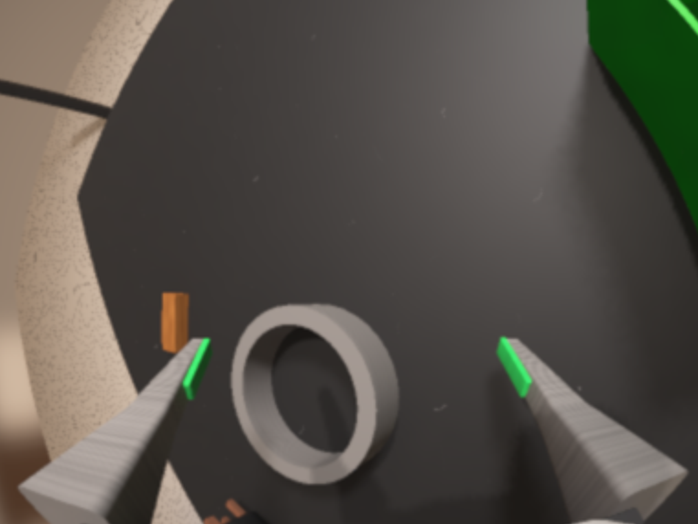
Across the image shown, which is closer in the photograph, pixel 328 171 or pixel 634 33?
pixel 634 33

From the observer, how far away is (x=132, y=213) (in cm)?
33.4

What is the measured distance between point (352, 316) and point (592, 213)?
0.405ft

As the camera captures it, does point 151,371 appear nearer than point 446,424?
No

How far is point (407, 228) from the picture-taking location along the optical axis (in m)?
0.178

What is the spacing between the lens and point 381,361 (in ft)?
0.556

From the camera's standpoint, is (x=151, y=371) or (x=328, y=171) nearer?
(x=328, y=171)

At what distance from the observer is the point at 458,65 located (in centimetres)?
16.8

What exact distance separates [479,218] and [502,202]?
1.3 cm

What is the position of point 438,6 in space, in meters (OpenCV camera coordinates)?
(0.052, -0.145, 0.174)

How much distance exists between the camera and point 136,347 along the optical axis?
12.41 inches

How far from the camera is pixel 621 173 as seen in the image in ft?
0.413

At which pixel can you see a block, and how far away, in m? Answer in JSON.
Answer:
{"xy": [174, 321], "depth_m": 0.257}

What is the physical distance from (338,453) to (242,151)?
20.4 centimetres

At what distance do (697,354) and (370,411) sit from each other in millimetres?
146

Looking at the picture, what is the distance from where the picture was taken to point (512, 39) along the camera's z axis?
0.153m

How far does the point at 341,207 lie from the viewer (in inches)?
7.83

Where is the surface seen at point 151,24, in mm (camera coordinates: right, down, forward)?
(-1244, -1575, 1858)
